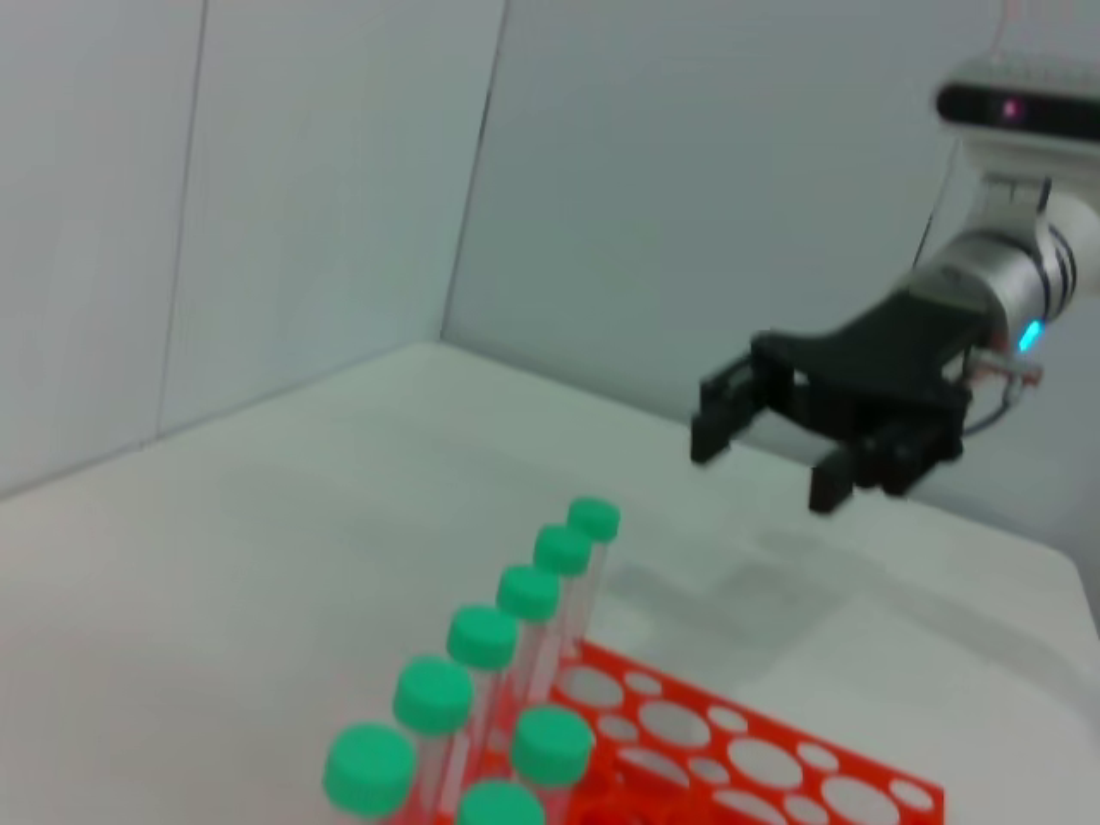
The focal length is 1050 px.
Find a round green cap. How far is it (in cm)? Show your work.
Position in the image: (556, 739)
Edge pixels: (541, 784), (562, 709)
Apparent span = √((562 − 541)² + (784 − 709)²) = 78 px
Real span ≈ 2.2 cm
Distance = focal length × real span / apparent span = 1050 × 2.2 / 78 = 29.6 cm
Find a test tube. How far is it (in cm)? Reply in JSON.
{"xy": [433, 696], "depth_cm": 27.8}
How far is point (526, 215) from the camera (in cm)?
95.1
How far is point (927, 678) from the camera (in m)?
0.605
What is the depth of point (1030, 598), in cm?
75.2
